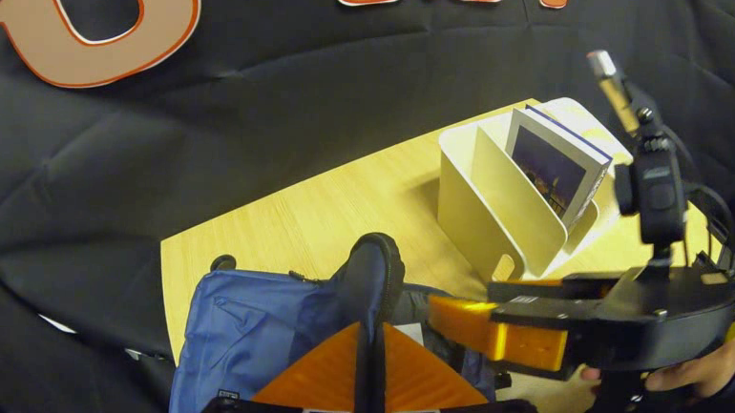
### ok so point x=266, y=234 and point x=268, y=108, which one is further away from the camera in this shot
point x=266, y=234

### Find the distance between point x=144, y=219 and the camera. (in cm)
51

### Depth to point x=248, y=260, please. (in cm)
56

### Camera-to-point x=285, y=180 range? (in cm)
66

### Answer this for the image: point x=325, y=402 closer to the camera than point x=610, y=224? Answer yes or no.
Yes.

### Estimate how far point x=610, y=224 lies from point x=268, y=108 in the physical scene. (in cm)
70

